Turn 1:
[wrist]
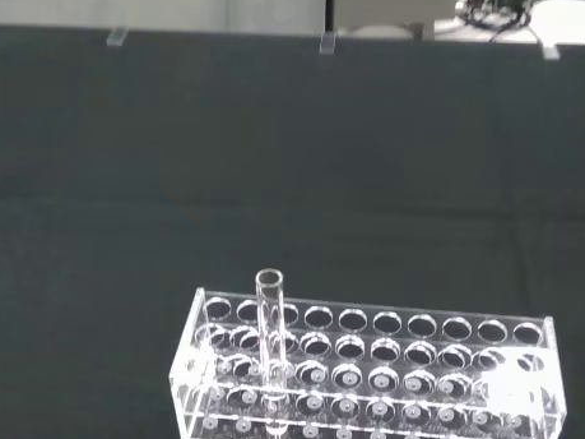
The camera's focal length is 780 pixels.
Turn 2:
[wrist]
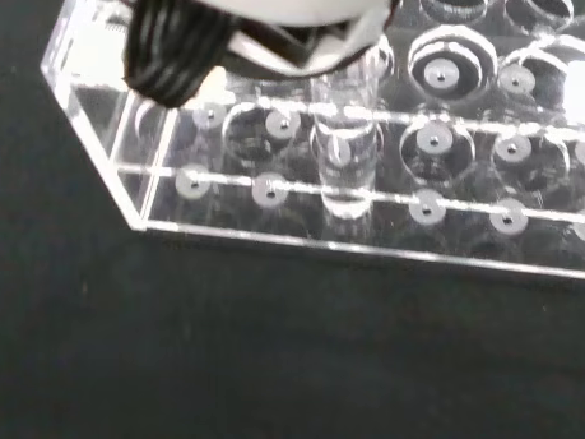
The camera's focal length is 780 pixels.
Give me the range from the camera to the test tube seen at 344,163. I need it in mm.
216 mm.
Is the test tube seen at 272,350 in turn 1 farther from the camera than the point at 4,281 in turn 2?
Yes.
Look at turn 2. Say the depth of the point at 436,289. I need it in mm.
227 mm.
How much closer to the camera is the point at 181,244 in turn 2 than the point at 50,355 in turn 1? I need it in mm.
368 mm.
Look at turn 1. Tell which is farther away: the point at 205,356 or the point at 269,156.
The point at 269,156.
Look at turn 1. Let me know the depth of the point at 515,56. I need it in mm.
940 mm.
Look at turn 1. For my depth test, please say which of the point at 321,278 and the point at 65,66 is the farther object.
The point at 65,66.
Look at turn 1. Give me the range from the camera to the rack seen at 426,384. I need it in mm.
525 mm.
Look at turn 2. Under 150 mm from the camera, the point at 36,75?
No.
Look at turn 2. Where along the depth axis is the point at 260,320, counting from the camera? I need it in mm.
226 mm.
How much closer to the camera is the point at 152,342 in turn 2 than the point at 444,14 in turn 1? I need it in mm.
1927 mm.
